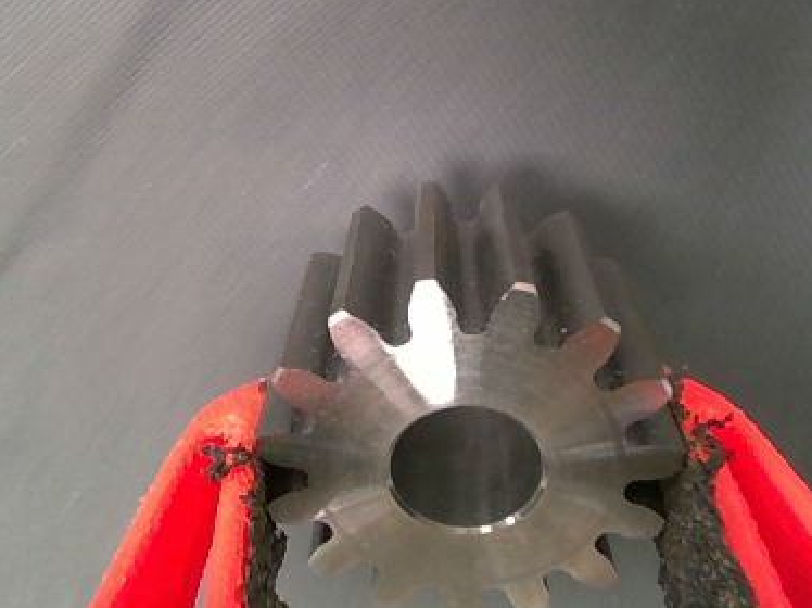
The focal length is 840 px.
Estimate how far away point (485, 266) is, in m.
0.085
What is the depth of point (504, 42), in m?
0.104
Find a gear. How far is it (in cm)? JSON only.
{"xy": [467, 461], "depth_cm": 8.3}
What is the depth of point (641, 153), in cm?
10.8
